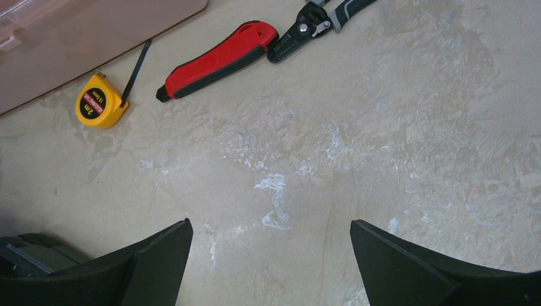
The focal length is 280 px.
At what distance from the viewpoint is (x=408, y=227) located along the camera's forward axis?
0.260 meters

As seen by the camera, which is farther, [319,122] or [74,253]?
[74,253]

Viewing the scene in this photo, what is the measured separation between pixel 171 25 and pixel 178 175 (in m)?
0.184

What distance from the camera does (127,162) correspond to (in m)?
0.340

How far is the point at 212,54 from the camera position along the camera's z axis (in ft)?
1.010

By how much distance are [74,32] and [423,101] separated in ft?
1.191

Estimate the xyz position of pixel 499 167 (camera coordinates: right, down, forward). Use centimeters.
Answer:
(20.3, 1.0, 24.8)

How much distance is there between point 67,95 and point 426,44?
0.447m

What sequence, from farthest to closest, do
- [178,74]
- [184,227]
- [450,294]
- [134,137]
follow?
[134,137] → [178,74] → [184,227] → [450,294]

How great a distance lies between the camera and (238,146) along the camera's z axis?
309 mm

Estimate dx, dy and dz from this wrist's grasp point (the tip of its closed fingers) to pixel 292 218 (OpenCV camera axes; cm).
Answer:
(2.0, 2.8, 14.0)

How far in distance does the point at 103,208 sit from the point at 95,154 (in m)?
0.070

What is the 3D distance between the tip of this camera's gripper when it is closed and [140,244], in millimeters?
67

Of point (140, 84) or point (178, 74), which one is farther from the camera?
point (140, 84)

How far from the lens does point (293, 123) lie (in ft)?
0.973

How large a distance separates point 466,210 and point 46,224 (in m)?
0.490

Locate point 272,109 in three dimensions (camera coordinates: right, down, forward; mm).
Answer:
(-4, -51, 304)

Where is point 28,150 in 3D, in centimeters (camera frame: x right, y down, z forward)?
(-34.4, -0.9, 38.0)

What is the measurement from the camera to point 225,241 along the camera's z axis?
0.985ft

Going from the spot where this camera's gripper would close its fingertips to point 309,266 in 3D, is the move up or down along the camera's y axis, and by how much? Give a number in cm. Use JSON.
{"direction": "down", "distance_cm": 7.5}

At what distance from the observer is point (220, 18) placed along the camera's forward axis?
1.085ft

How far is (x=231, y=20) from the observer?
1.072 ft

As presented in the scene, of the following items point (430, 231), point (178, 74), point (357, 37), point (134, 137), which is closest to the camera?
point (430, 231)

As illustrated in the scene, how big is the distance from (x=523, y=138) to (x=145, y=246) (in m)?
0.311

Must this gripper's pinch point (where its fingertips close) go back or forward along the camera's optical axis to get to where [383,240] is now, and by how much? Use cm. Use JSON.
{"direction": "back", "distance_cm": 4.2}

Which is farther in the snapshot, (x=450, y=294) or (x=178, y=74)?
(x=178, y=74)

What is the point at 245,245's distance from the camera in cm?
29.5
